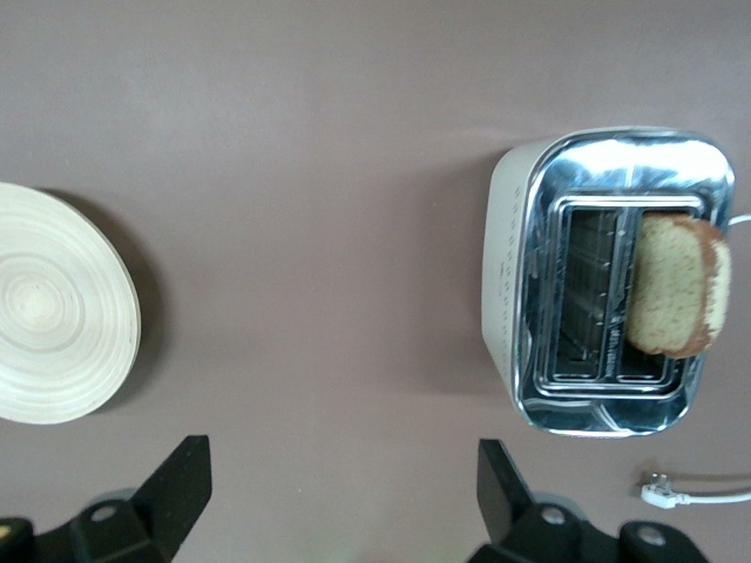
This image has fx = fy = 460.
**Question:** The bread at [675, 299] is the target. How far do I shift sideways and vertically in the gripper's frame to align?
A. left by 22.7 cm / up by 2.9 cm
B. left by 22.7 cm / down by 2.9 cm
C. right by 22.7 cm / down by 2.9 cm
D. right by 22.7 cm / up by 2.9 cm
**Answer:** D

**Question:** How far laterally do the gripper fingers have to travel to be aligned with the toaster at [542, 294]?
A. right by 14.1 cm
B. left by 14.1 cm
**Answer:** A

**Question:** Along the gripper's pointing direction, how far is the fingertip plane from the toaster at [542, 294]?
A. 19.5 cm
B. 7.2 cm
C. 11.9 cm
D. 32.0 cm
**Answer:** A

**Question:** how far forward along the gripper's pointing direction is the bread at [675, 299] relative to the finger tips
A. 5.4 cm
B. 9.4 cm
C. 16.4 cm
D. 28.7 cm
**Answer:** C

